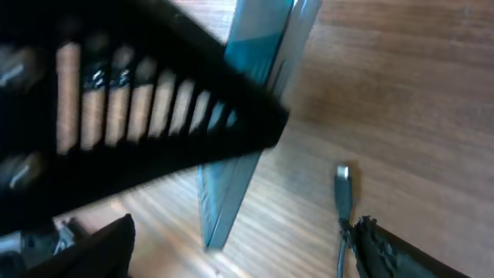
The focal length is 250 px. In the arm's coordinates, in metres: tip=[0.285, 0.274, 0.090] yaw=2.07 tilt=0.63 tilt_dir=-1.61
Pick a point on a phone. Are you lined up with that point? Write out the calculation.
Phone: pixel (243, 165)
Going straight down, the gripper lands at: (320, 172)
Error right in the picture ≈ -0.002 m
Error up in the picture ≈ 0.024 m
Picture right, in the arm's axes = (cos(yaw), sin(yaw)) = (cos(2.07), sin(2.07)) = (-0.479, 0.878)
Picture up, in the arm's axes = (-sin(yaw), cos(yaw)) = (-0.878, -0.479)
Move = error right × picture right + error up × picture up = -0.002 × (-0.479, 0.878) + 0.024 × (-0.878, -0.479) = (-0.020, -0.013) m
Goal = tip + move = (0.285, 0.274) + (-0.020, -0.013) = (0.265, 0.261) m
Length of the move = √((-0.020)² + (-0.013)²) = 0.024 m
Lined up (within 0.02 m)? 0.024 ≥ 0.02, so no
